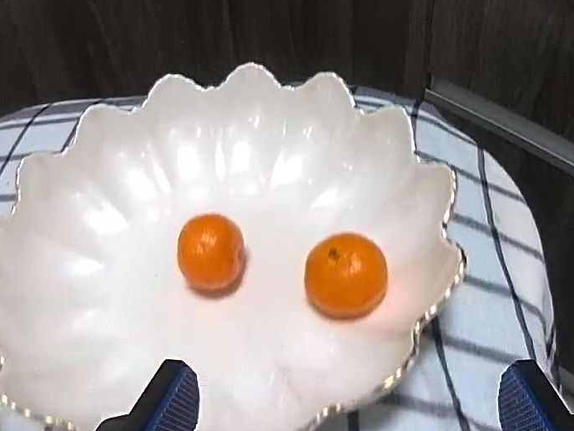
How far is the orange located at (343, 270) located from the white scalloped bowl located at (83, 300)? [metres] 0.168 m.
In the real world, how wide is the orange located at (343, 270)? [metres] 0.045 m.
Can you tell how far the white scalloped bowl located at (83, 300) is from the camera? [metres] 0.294 m.
